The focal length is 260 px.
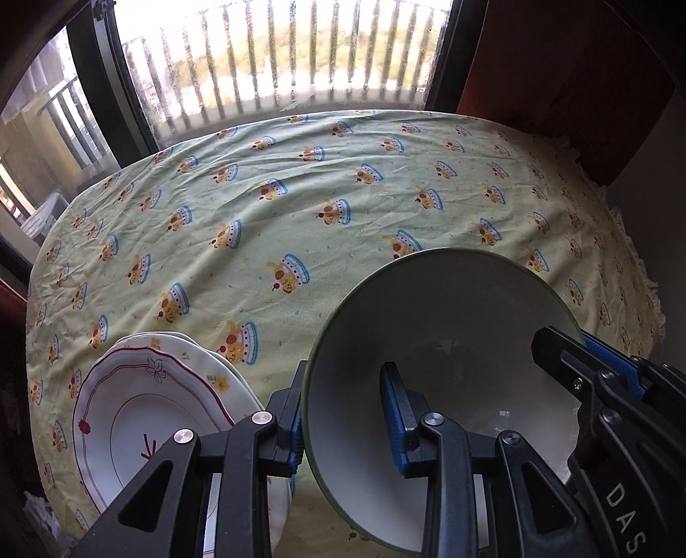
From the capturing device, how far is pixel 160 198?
0.270 metres

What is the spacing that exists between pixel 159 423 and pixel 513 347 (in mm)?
241

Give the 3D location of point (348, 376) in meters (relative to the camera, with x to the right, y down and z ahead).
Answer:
(0.001, 0.031, 0.103)

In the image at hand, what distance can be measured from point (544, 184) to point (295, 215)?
44.0 centimetres

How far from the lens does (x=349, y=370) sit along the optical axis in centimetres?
10.4

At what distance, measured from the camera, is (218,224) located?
255 mm

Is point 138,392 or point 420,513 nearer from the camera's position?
point 420,513

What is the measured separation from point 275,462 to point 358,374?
53 mm

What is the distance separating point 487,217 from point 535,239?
8.1 cm

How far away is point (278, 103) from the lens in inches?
59.73

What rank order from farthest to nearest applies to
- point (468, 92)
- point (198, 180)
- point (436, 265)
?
point (468, 92) > point (198, 180) > point (436, 265)

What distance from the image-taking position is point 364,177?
0.973 feet

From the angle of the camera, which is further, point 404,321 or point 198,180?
point 198,180

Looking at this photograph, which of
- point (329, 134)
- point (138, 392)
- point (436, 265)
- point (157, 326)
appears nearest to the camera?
point (436, 265)

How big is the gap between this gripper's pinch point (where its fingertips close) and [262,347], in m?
0.104

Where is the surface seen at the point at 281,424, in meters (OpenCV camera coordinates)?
(-0.020, 0.039, 0.075)

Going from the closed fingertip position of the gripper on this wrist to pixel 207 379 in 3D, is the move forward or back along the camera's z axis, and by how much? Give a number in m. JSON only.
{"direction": "forward", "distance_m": 0.024}

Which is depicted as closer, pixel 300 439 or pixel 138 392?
pixel 300 439

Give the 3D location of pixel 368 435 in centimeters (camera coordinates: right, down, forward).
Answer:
(1.0, 5.8, 10.4)

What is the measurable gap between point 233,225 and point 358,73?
1990 millimetres

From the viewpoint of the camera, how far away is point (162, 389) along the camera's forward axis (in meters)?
0.153

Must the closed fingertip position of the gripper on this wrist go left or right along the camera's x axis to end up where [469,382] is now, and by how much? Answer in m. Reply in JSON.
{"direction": "right", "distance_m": 0.063}

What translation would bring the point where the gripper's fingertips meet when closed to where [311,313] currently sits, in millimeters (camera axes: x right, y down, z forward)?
(-28, -23, 93)

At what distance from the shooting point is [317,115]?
1.162 feet

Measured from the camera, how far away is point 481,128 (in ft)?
1.297

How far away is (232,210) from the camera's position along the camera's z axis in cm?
26.3

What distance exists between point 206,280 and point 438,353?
21.0 centimetres
